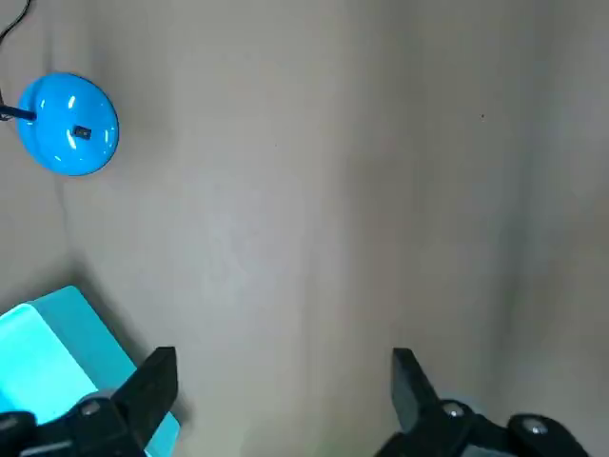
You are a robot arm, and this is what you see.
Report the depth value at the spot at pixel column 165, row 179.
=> 0.549 m
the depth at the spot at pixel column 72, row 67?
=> 0.518 m
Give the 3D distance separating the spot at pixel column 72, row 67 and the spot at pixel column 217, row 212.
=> 0.287 m
